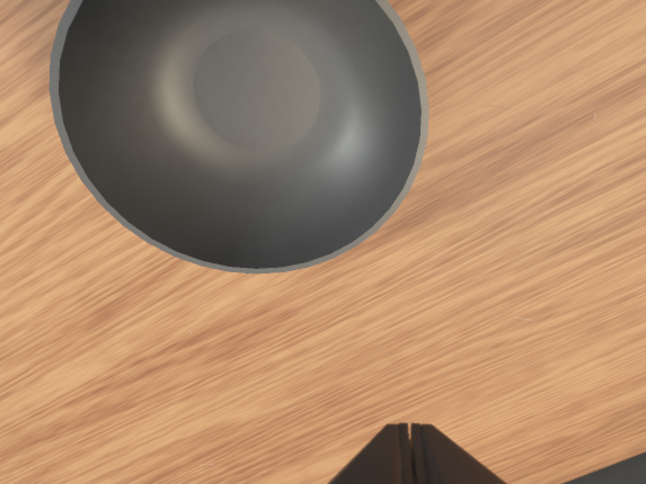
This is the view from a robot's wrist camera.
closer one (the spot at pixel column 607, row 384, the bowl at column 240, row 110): bowl at column 240, row 110
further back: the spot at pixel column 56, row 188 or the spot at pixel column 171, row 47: spot at pixel column 56, row 188
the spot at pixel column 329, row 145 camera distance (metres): 0.250
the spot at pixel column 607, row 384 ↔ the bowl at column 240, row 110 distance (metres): 0.316
